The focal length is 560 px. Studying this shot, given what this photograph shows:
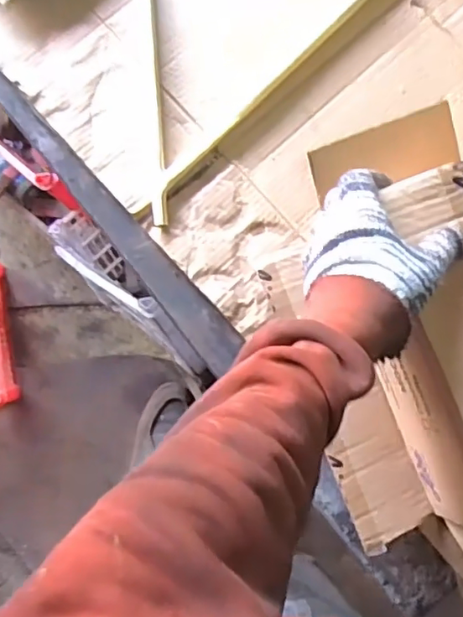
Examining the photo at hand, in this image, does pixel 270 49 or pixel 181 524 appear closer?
pixel 181 524

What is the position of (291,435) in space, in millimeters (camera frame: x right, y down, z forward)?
(35, 74, 333)

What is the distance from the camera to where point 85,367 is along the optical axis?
1.22 m

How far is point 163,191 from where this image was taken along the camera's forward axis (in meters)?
0.57

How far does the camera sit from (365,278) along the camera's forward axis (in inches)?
15.81

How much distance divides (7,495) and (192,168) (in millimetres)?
937

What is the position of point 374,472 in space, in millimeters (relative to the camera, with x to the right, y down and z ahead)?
(137, 157, 554)

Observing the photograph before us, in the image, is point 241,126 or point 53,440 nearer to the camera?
point 241,126

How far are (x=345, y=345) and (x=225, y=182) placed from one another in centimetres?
27.7

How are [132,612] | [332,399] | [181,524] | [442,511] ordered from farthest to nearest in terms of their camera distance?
[442,511] → [332,399] → [181,524] → [132,612]

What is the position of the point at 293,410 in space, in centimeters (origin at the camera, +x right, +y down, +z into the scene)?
(3.7, 6.0, 33.8)

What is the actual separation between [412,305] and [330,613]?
1.655ft

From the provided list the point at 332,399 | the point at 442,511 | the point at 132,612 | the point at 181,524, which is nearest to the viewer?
the point at 132,612

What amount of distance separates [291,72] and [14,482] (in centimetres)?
102.4

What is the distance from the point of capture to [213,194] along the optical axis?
0.58 metres

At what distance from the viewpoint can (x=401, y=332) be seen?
408mm

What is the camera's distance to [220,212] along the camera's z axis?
1.897 ft

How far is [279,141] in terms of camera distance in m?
0.59

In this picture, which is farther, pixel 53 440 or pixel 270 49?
pixel 53 440

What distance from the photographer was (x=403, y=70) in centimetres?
60.7

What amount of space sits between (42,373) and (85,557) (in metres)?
1.03

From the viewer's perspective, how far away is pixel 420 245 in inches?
17.18

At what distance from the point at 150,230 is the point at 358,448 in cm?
29.7
